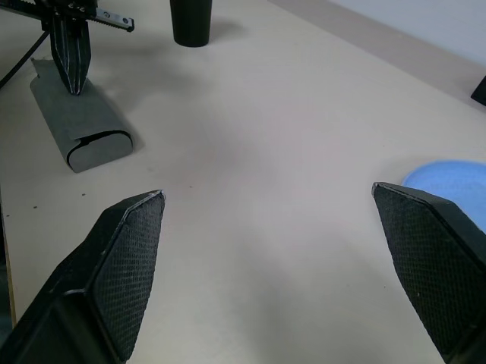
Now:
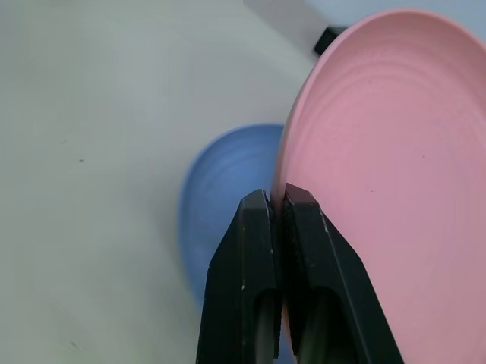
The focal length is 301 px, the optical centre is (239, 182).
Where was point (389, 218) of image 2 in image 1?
out of view
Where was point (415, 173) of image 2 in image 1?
out of view
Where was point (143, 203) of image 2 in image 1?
[352, 212]
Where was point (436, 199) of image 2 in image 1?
out of view
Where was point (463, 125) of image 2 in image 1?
out of view
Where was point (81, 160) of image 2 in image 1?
[309, 185]
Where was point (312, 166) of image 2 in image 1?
out of view
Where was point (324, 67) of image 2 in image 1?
out of view
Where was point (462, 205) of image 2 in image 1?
out of view
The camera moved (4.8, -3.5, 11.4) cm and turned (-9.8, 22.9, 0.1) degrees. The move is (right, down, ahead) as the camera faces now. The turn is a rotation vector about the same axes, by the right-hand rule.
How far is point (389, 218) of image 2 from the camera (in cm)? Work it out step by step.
Same point in image 1: out of view, so can't triangulate
Depth: about 13.5 cm
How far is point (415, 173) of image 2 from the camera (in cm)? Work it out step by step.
Same point in image 1: out of view, so can't triangulate
Depth: about 14.6 cm
